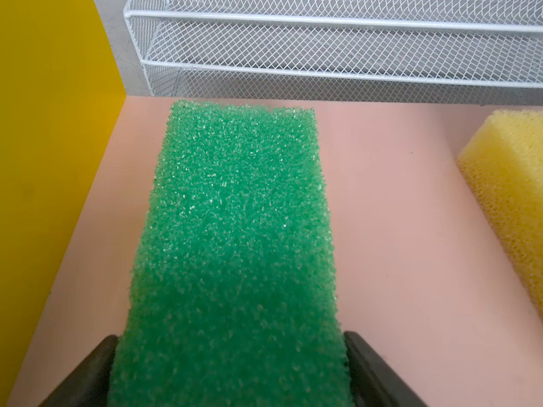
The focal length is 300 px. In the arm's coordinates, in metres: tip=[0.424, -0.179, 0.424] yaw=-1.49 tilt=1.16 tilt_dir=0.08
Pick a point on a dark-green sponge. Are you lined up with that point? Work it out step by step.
Dark-green sponge: at (245, 168)
Where the gripper would land, going straight down: (231, 359)
Offset right in the image ≈ 0.004 m
Offset up in the image ≈ 0.054 m
Image right, in the arm's axes = (cos(yaw), sin(yaw)) = (cos(-1.49), sin(-1.49)) = (0.081, -0.997)
Image up, in the arm's axes = (-sin(yaw), cos(yaw)) = (0.997, 0.081)
Move = offset right * image right + offset up * image up = 0.004 * (0.081, -0.997) + 0.054 * (0.997, 0.081) = (0.054, 0.000) m
Target = tip + move = (0.424, -0.179) + (0.054, 0.000) = (0.478, -0.179) m
Distance to move = sqrt(0.054^2 + 0.000^2) = 0.054 m
Lined up (within 0.02 m)? 0.054 >= 0.02, so no
